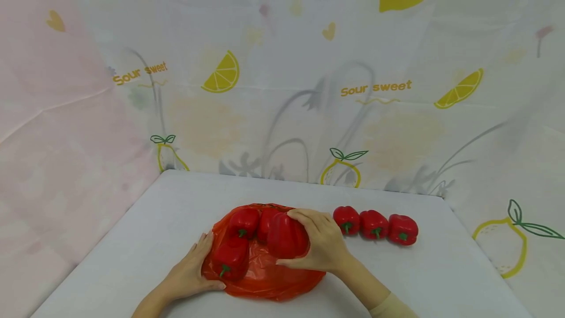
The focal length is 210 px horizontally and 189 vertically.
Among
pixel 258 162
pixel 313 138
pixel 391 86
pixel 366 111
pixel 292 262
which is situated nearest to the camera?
pixel 292 262

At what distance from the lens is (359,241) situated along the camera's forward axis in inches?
21.49

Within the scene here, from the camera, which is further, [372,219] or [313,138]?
[313,138]

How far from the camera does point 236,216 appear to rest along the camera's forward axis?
1.681 feet

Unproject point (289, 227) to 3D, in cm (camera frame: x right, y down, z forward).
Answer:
(0.2, 13.5, 37.0)

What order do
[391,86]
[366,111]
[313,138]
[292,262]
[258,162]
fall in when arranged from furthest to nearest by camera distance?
[258,162]
[313,138]
[366,111]
[391,86]
[292,262]

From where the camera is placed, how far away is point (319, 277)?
449 millimetres

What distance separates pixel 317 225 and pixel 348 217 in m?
0.217

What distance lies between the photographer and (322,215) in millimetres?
377

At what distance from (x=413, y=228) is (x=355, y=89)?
41.2 cm

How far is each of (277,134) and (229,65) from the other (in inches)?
9.07

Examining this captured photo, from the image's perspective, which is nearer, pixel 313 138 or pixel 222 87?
pixel 222 87

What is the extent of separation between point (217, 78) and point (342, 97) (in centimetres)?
31.9

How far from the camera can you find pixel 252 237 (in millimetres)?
520

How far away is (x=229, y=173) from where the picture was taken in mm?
718

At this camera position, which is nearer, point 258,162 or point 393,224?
point 393,224

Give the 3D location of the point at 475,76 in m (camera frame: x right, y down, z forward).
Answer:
(0.431, -0.210, 0.478)

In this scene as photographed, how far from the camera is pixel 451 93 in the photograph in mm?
505

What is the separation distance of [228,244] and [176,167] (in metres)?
0.409

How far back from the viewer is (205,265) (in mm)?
451

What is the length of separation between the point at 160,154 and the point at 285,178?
0.428 m

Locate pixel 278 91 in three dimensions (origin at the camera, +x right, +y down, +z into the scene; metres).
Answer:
(-0.025, -0.191, 0.531)

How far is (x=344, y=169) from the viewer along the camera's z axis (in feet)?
2.196
